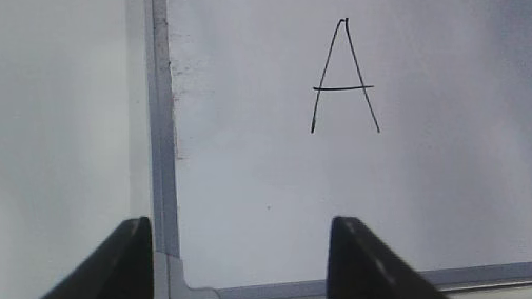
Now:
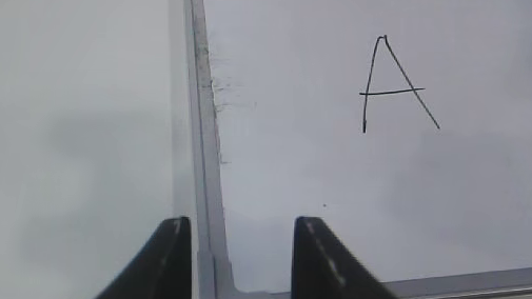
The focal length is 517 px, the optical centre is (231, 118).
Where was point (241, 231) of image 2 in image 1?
[193, 231]
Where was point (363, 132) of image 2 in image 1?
[312, 132]
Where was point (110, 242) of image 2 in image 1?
[72, 237]
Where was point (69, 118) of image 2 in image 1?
[23, 97]
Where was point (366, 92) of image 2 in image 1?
[319, 86]
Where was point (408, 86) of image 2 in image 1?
[359, 83]
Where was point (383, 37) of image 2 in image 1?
[345, 20]
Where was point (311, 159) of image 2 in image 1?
[260, 159]
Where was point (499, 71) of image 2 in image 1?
[445, 70]
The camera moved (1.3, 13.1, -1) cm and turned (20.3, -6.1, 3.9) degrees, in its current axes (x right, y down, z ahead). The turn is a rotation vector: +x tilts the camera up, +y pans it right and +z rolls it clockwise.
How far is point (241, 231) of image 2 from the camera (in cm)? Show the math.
Same point in image 1: (193, 231)
Lens distortion: small
Without the rotation = (193, 231) rotated by (-20.3, 6.1, -3.9) degrees = (263, 450)
Shift in y = 450 - 231 = 219 px
Pixels from centre = 450 - 118 = 332 px
Depth = (focal length * move down - pixels from centre * move ahead) / shift = (517 * 13.1 - 332 * (-1)) / 219 = (6772.7 - (-332)) / 219 = 7104.7 / 219 = 32.4 cm
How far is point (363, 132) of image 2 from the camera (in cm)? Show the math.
Same point in image 1: (312, 132)
Lens distortion: small
Without the rotation = (312, 132) rotated by (-20.3, 6.1, -3.9) degrees = (386, 320)
Shift in y = 320 - 132 = 188 px
Pixels from centre = 320 - 118 = 202 px
Depth = (focal length * move down - pixels from centre * move ahead) / shift = (517 * 13.1 - 202 * (-1)) / 188 = (6772.7 - (-202)) / 188 = 6974.7 / 188 = 37.1 cm
